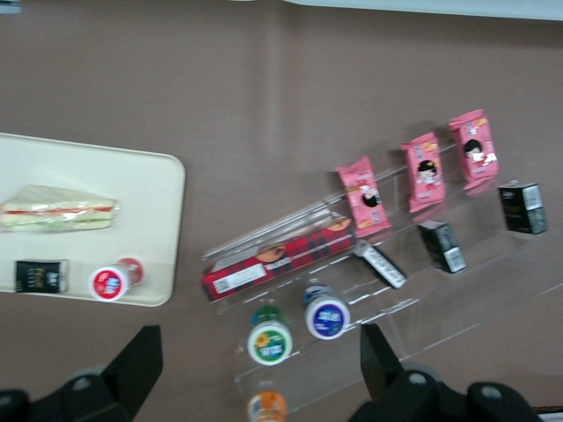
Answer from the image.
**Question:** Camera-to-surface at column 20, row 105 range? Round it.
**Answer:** 0.56 meters.

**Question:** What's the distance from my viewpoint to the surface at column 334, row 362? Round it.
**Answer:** 0.62 meters.

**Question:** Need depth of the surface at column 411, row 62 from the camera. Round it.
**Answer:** 0.60 meters.

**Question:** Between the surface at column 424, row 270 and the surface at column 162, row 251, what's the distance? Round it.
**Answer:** 0.47 meters.

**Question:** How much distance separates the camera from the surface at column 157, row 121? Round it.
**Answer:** 0.58 meters.

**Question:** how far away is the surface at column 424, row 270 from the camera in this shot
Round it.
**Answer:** 0.62 meters.

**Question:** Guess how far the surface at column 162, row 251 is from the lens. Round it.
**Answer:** 0.59 meters.

